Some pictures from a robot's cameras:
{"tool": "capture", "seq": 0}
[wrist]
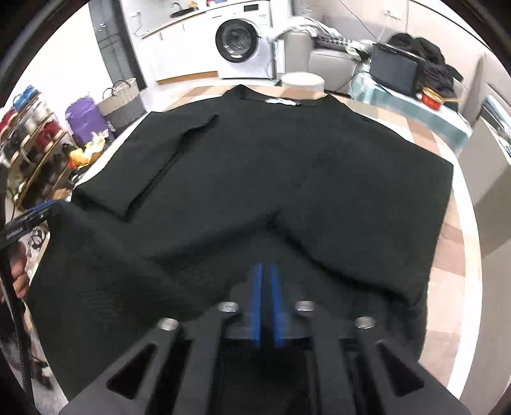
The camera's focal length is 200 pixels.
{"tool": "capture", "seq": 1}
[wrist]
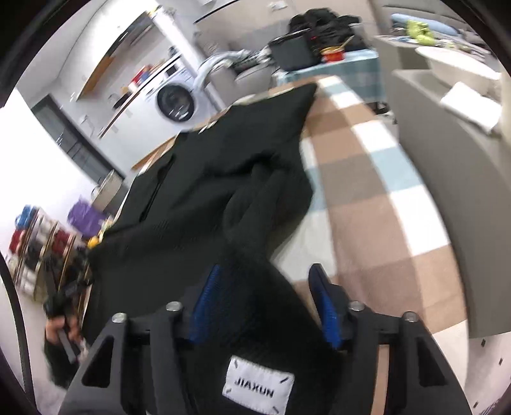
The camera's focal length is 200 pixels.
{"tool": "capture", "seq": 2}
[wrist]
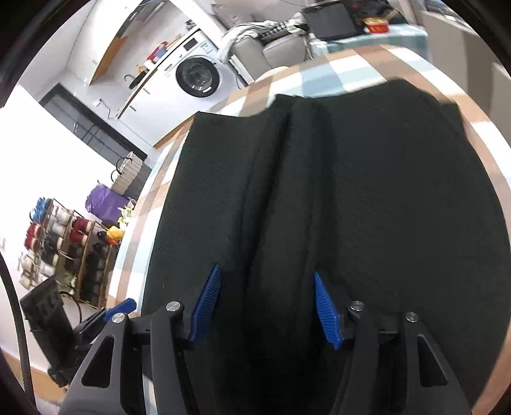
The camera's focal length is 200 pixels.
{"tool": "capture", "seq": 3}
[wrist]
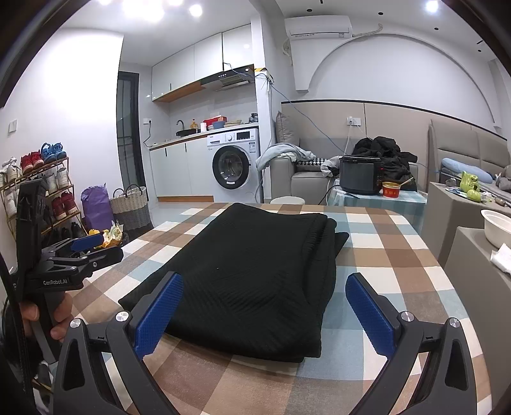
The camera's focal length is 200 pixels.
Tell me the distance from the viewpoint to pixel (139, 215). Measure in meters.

Pixel (139, 215) lies at roughly 1.501m from the camera.

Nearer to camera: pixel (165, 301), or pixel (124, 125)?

Comparing how far pixel (165, 301) and pixel (124, 125) are from the camera, the nearer is pixel (165, 301).

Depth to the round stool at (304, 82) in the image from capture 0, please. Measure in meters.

The photo places the round stool at (304, 82) in the image from capture 0 at a depth of 1.045m.

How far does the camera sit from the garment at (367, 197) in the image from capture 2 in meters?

The garment at (367, 197) in the image from capture 2 lies at roughly 0.136m from the camera.

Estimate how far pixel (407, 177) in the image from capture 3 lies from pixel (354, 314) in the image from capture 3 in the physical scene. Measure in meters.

The vector from pixel (354, 314) in the image from capture 3 to pixel (407, 177) in the image from capture 3 has a length of 1.456m.

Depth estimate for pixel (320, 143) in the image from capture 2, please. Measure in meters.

Along the camera's viewing axis, pixel (320, 143) in the image from capture 2 is 0.169m out.

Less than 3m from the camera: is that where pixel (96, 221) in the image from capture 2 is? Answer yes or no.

Yes

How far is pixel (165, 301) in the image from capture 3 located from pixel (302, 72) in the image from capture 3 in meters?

Measured point to point, pixel (165, 301) in the image from capture 3 and pixel (302, 72) in the image from capture 3 are 2.928m apart.

